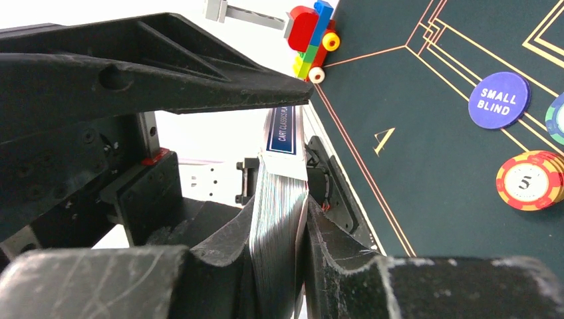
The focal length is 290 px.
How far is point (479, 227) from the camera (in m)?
0.249
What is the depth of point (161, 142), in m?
0.687
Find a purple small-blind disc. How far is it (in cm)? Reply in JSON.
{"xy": [500, 96], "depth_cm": 23.5}
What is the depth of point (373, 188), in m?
0.381
